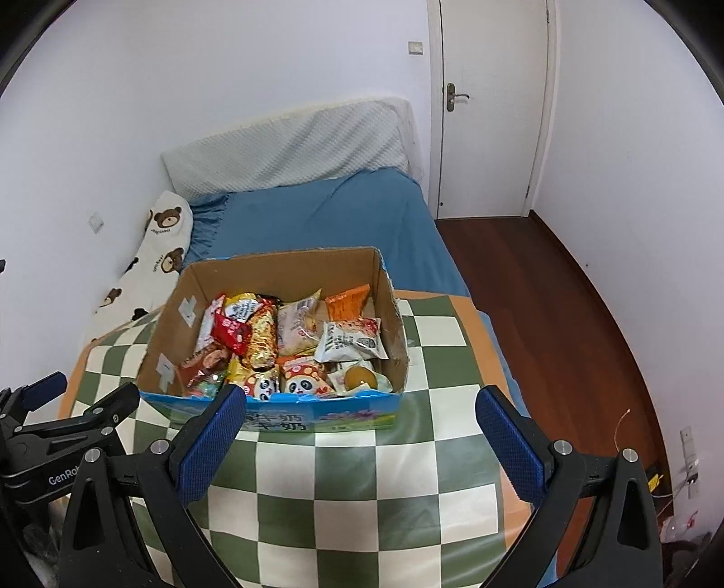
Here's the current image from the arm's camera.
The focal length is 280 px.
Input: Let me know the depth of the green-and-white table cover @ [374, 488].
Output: Looks like 29.5 cm.
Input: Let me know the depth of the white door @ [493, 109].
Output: Looks like 125.0 cm.
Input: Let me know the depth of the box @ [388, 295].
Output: Looks like 38.3 cm.
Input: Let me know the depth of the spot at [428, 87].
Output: Looks like 117.6 cm.
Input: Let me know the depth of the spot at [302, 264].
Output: Looks like 44.7 cm.
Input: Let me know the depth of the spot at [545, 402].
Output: Looks like 99.6 cm.
